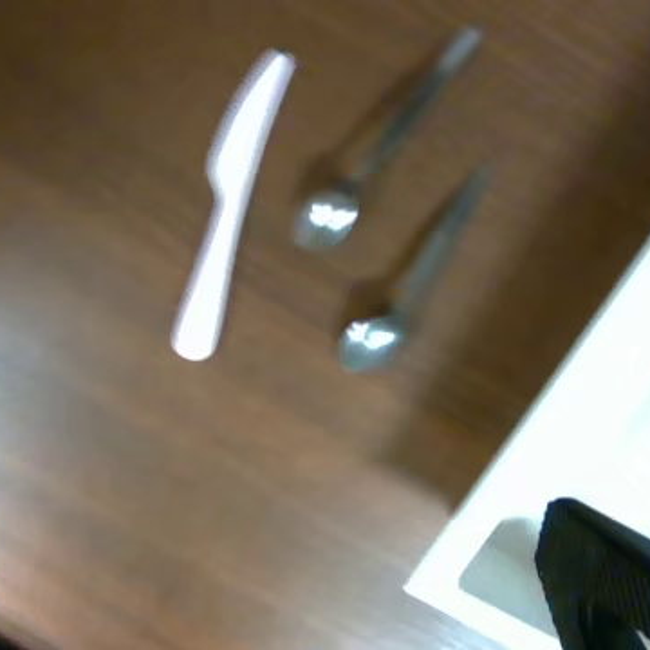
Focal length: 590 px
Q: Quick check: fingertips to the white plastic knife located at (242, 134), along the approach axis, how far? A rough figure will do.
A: Still 26 centimetres.
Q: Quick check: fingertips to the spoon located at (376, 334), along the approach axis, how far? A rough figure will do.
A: Still 22 centimetres.
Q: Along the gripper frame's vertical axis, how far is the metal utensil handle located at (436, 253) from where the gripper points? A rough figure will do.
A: It's 3 centimetres down.
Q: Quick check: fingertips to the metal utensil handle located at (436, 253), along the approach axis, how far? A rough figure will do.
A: Still 23 centimetres.
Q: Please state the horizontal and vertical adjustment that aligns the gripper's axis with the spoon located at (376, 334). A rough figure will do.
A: Go 6 centimetres right and 8 centimetres down.
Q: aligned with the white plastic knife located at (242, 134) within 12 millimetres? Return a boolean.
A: false
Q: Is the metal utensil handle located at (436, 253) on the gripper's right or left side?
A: The metal utensil handle located at (436, 253)? right.
